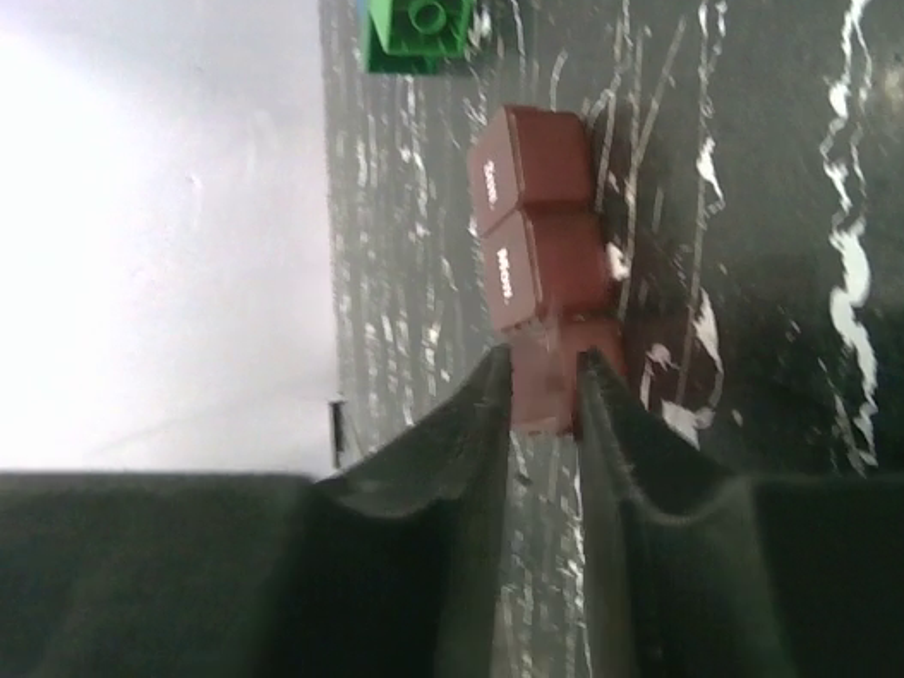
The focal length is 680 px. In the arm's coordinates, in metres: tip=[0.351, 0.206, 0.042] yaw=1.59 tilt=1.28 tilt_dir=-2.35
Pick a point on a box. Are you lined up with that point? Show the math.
Box: at (532, 155)
Where the gripper would land if lowered straight down: (657, 350)
Offset right in the picture ≈ -0.028 m
Offset up in the picture ≈ 0.048 m
Picture right, in the arm's axes = (cos(yaw), sin(yaw)) = (cos(1.59), sin(1.59)) = (-0.019, 1.000)
Picture up, in the arm's axes = (-sin(yaw), cos(yaw)) = (-1.000, -0.019)
Move = offset right × picture right + offset up × picture up = -0.028 × (-0.019, 1.000) + 0.048 × (-1.000, -0.019) = (-0.047, -0.029) m
New position = tip + move = (0.351, 0.206) + (-0.047, -0.029) = (0.304, 0.177) m
Distance to move = √((-0.047)² + (-0.029)²) = 0.055 m
Lined up (within 0.02 m)? 0.055 ≥ 0.02, so no
